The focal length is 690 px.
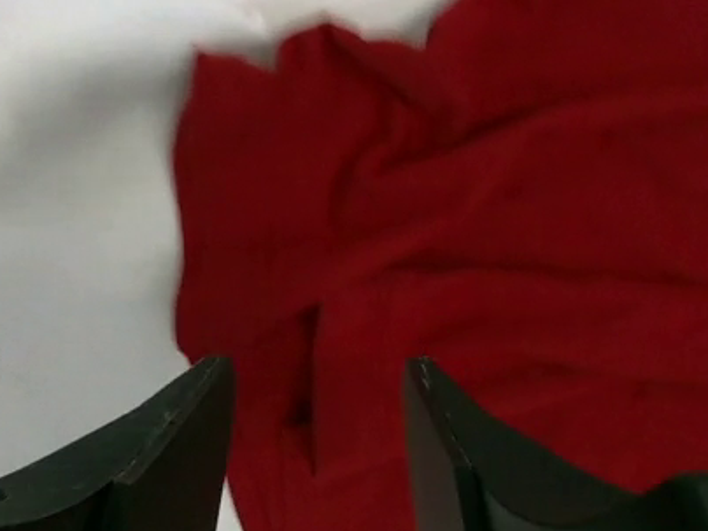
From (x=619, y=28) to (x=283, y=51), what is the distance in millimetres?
112

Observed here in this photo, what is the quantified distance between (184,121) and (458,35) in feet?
0.317

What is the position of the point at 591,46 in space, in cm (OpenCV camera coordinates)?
(7.9, -7.3, 23.1)

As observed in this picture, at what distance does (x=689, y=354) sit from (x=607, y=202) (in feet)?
0.209

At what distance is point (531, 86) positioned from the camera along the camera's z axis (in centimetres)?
23.5

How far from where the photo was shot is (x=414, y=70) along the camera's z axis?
0.762 feet

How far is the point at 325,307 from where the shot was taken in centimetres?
24.8

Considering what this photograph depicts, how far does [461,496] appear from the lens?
7.5 cm

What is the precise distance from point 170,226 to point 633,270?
0.166m

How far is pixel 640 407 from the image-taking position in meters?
0.251

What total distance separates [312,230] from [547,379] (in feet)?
0.334

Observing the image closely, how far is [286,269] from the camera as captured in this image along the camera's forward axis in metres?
0.244

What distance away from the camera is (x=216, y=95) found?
23.4 cm

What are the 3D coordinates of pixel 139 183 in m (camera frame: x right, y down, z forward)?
(-0.076, -0.029, 0.244)

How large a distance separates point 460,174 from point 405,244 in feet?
0.100

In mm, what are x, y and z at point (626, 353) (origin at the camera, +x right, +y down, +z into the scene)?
(98, 32, 246)

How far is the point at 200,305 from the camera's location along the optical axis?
0.812 ft

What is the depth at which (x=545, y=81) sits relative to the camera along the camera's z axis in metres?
0.234
